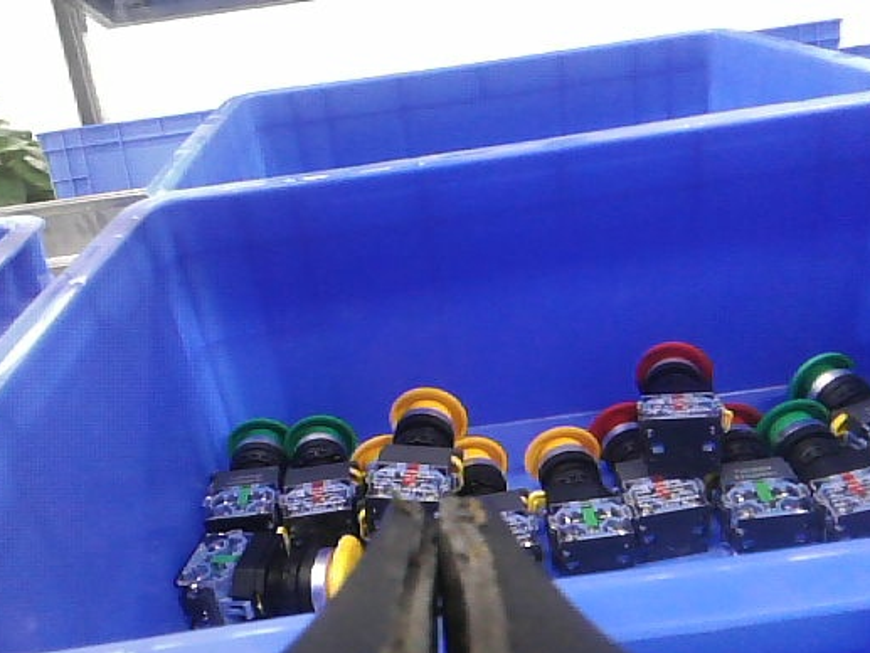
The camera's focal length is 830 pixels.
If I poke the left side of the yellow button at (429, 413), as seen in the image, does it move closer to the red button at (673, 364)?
yes
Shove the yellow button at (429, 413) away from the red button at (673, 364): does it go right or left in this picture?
left
